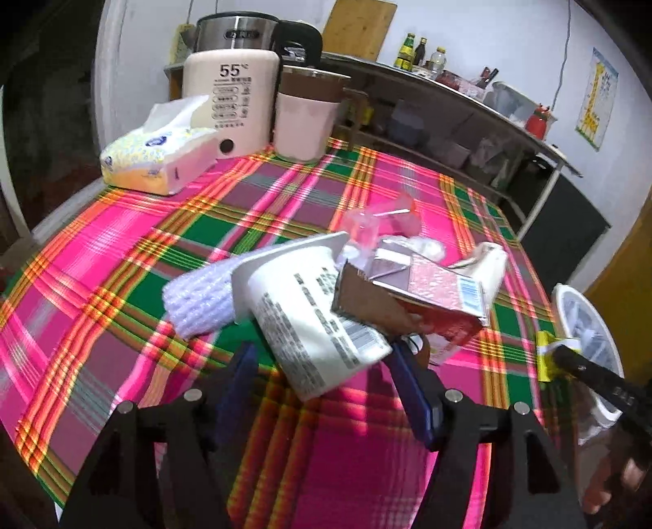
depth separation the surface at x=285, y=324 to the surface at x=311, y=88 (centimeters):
13.1
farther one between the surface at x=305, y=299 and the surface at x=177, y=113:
surface at x=177, y=113
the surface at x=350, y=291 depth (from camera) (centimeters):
10.2
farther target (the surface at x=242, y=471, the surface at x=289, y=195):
surface at x=289, y=195
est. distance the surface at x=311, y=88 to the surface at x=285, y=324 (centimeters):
28.5
